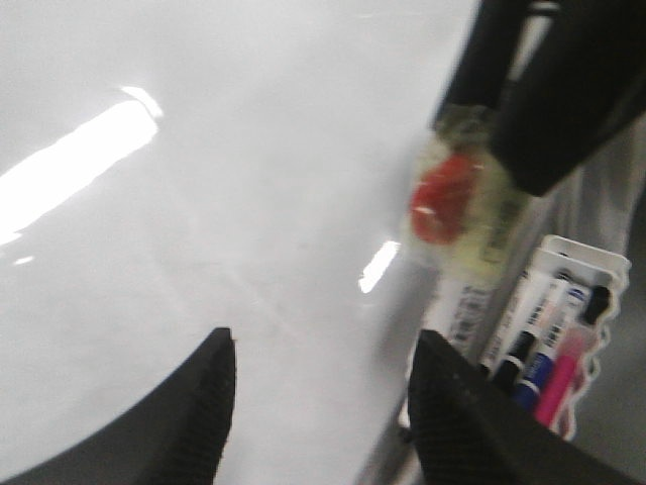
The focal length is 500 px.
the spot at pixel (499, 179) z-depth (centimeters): 13.9
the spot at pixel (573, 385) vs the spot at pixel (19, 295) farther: spot at pixel (573, 385)
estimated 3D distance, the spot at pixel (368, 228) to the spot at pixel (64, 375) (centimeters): 12.9
